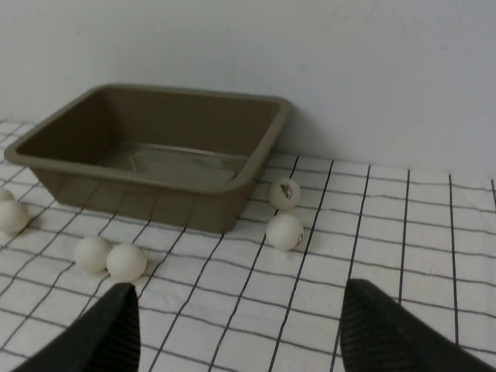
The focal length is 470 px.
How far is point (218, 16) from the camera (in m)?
0.574
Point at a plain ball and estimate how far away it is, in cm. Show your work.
Pixel: (127, 260)
Endpoints: (107, 262), (146, 262)
Apparent size = 146 - 107 = 39 px
True size ≈ 4.1 cm
Depth = focal length × true size / apparent size = 470 × 4.1 / 39 = 49.4 cm
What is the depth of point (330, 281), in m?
0.469
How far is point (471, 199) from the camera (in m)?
0.559
